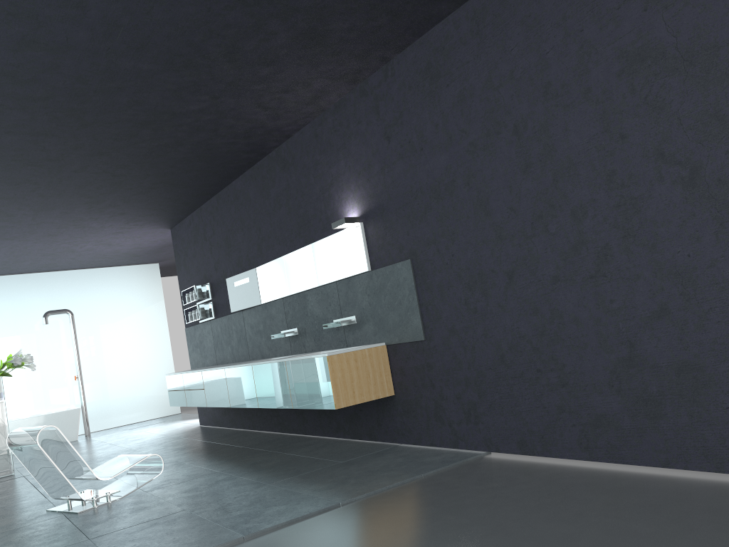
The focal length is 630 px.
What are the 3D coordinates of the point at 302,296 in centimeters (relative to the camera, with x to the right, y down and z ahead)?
(-79, 12, 805)

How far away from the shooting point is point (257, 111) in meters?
6.87

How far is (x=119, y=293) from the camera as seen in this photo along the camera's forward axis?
15.2 metres

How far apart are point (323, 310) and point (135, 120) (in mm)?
2965

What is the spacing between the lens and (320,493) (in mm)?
5155

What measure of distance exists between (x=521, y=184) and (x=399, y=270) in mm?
1745

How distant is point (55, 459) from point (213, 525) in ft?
8.46

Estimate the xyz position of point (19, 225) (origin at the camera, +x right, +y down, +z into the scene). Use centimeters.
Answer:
(-543, -97, 995)

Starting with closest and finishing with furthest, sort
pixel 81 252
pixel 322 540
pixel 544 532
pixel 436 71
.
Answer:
pixel 544 532, pixel 322 540, pixel 436 71, pixel 81 252

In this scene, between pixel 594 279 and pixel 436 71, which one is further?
pixel 436 71

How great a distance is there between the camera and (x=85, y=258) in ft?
44.6

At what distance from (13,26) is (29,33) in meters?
0.13

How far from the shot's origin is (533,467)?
489 centimetres

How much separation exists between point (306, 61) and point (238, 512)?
399 cm

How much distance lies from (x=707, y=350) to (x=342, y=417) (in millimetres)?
4530

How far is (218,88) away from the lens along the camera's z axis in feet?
20.1

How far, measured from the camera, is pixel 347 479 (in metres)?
5.47

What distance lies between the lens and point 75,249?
41.1 ft

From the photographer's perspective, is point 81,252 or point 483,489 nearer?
point 483,489

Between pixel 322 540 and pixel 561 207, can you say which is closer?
pixel 322 540

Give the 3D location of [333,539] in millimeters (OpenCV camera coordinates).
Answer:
(-196, 1592, 3986)

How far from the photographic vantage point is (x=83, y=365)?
47.6 feet

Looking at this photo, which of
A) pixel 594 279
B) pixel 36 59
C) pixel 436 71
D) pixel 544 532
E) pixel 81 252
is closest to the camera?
pixel 544 532
